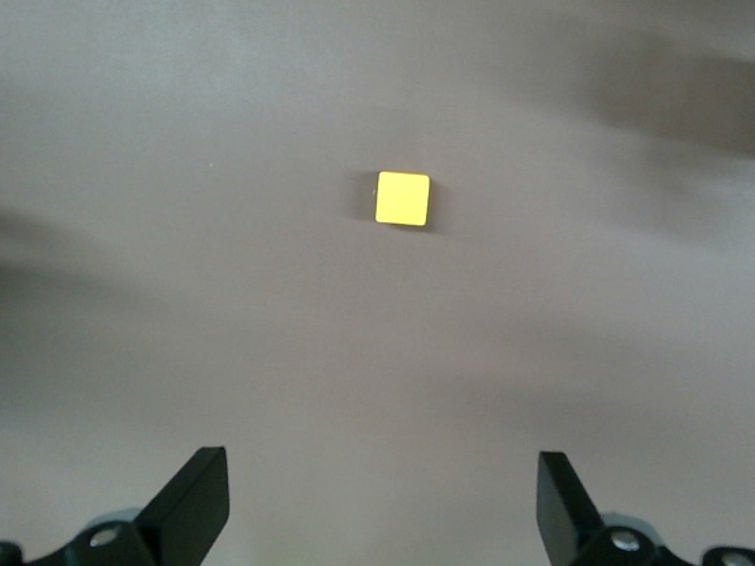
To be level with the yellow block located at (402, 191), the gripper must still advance 37.2 cm.
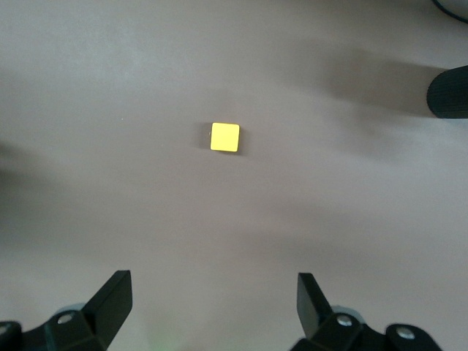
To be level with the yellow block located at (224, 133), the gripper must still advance 37.2 cm.
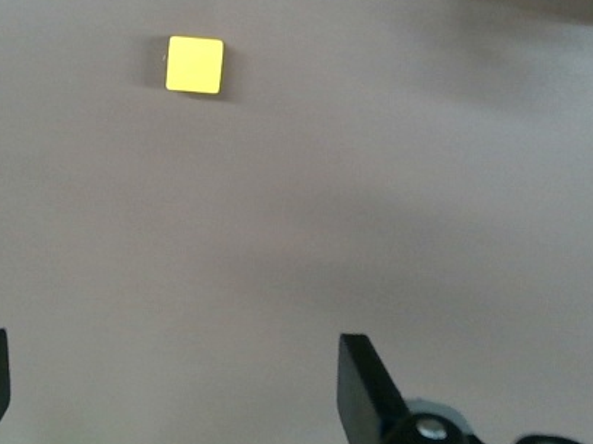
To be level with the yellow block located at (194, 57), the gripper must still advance 37.2 cm.
